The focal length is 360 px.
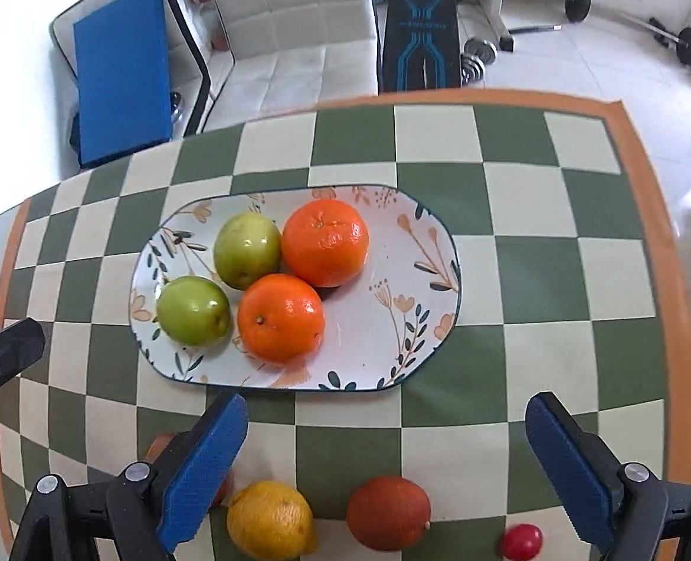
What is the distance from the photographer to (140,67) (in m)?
0.68

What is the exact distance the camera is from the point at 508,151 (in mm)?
308

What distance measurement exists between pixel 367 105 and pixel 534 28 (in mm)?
1772

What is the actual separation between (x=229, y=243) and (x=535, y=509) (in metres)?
0.31

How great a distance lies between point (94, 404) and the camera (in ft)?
0.96

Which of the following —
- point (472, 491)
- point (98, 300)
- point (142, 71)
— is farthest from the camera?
point (142, 71)

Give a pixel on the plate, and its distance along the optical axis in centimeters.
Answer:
(418,248), 27.6 centimeters

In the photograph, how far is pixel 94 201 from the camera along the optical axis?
14.85 inches

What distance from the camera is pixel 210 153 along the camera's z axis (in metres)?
0.36

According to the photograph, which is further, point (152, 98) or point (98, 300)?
point (152, 98)

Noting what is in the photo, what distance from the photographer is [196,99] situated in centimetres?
85.4

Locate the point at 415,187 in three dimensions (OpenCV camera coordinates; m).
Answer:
(0.060, -0.082, 0.309)

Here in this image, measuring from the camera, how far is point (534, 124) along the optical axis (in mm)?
314

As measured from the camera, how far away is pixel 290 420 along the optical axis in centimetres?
26.4

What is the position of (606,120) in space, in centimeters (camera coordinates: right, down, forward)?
(28.9, -18.8, 30.5)

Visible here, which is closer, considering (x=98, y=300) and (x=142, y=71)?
(x=98, y=300)

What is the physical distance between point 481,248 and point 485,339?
0.247ft

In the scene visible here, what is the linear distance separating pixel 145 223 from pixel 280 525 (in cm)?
31.7
